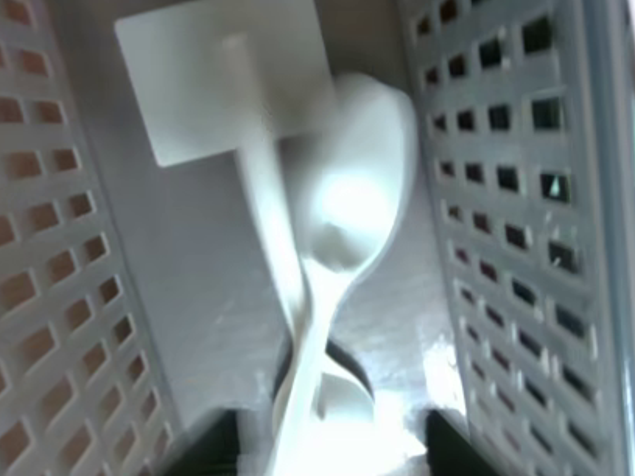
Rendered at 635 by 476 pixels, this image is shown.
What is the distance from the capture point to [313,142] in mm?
161

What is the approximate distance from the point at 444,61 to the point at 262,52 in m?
0.06

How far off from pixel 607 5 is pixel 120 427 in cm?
14.6

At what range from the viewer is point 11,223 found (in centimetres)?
11.6

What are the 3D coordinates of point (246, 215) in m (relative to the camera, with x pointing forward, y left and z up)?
(0.168, 0.023, 0.007)

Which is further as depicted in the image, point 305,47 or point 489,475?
point 305,47

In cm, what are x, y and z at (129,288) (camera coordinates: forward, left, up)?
(16.7, 6.2, -1.7)

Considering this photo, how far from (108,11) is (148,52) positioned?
0.055 ft

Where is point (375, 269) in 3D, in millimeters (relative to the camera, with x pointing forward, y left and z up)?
(174, -20, -11)

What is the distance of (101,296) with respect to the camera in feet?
0.48

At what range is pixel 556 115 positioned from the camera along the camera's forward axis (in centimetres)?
8.8

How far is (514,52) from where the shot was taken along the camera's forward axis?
0.10 m

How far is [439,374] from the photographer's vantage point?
0.599 feet

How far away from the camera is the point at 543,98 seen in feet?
0.30

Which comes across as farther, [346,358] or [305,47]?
[346,358]

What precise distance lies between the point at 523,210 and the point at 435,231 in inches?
2.54

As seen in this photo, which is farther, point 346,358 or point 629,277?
point 346,358

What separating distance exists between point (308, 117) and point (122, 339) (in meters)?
0.09

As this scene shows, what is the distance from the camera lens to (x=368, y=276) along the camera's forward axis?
0.17m

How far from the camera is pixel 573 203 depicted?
8.8 cm

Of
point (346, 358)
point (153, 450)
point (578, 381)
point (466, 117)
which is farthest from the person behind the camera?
point (346, 358)

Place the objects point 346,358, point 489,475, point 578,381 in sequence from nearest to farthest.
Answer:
1. point 489,475
2. point 578,381
3. point 346,358

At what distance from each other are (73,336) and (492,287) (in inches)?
4.36
